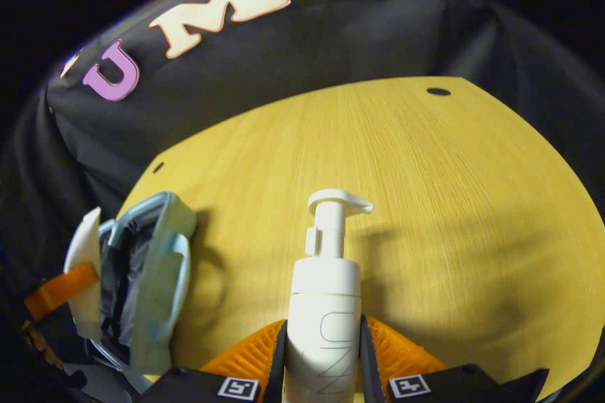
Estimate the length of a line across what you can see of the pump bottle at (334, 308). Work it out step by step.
True span ≈ 4.2 cm
Edges: (289, 304), (360, 311)
Apparent span = sqrt((360 - 289)^2 + (311 - 304)^2) = 71 px
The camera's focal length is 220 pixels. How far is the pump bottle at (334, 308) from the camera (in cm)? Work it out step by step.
Depth = focal length * true span / apparent span = 220 * 4.2 / 71 = 13.0 cm
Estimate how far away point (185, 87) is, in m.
0.437
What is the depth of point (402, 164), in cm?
28.1
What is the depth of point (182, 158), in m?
0.547
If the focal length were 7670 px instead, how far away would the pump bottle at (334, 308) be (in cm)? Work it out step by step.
Depth = focal length * true span / apparent span = 7670 * 4.2 / 71 = 453.7 cm
